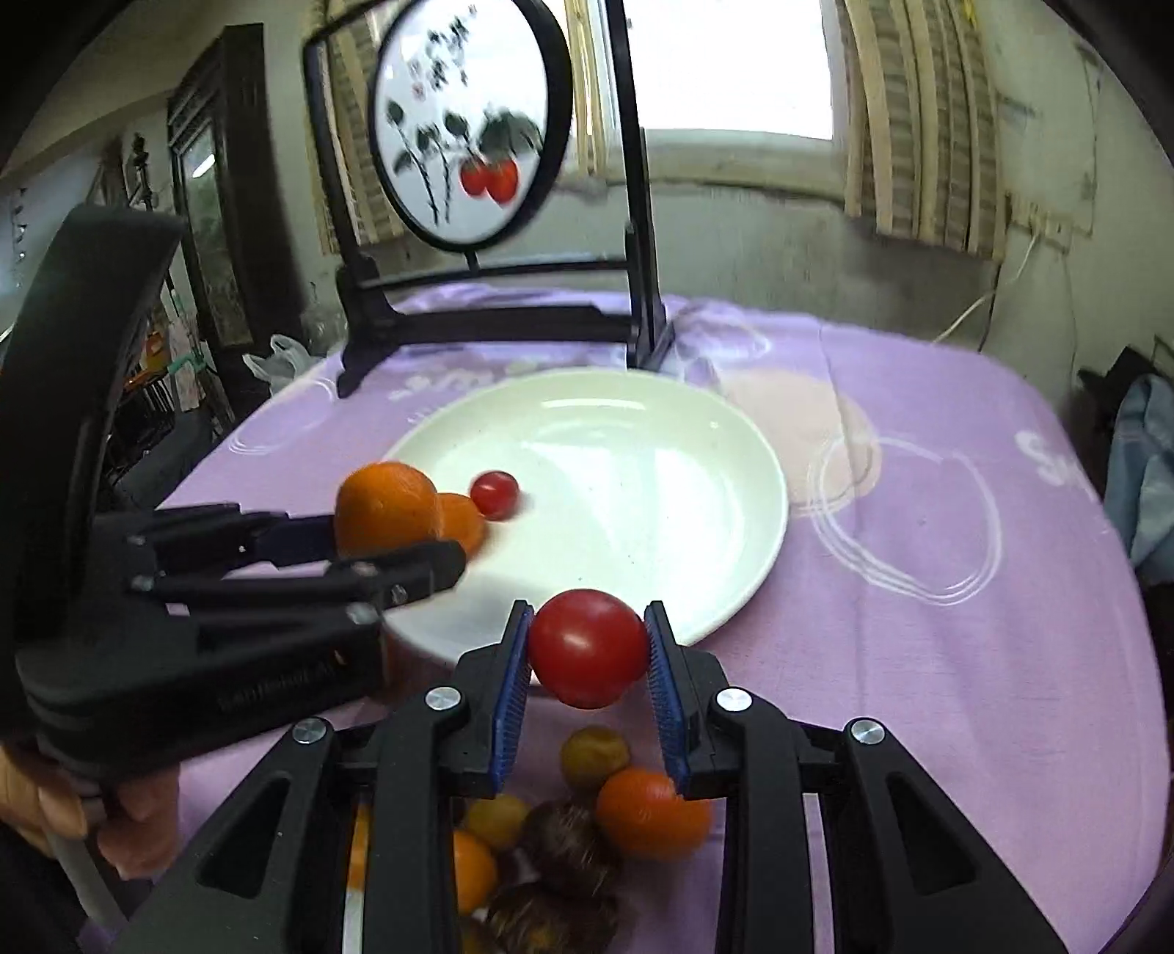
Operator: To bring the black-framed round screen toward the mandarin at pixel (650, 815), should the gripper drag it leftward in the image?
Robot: No
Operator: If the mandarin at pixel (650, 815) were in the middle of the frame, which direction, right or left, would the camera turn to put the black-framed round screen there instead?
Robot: Left
